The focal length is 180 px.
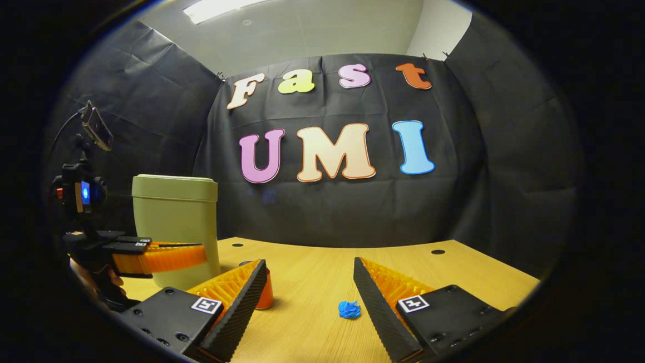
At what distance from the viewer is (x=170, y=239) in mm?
224

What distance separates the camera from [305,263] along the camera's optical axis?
55.9 cm

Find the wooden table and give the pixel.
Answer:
(311, 332)

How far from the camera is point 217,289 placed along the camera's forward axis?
77 millimetres

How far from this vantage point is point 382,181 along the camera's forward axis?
72.8cm

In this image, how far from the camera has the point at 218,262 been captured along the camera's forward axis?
316 mm

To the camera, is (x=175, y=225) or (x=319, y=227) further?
(x=319, y=227)

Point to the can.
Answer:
[266, 296]

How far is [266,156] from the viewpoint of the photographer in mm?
889

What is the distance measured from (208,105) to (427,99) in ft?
4.422

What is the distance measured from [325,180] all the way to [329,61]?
91.7 cm

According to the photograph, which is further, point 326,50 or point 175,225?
point 326,50

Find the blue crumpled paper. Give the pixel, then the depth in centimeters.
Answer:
(349, 309), 23.9 centimeters

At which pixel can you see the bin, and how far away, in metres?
[177,226], 0.245 metres

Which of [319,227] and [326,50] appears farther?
[326,50]

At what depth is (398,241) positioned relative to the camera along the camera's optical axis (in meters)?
0.684

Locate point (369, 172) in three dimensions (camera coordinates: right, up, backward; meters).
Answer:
(0.203, 0.042, -0.746)

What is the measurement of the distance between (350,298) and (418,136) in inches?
30.06

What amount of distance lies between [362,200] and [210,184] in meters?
0.594

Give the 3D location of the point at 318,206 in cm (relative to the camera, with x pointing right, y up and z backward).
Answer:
(-1.7, -12.7, -78.9)

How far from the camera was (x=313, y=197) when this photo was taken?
2.618 feet
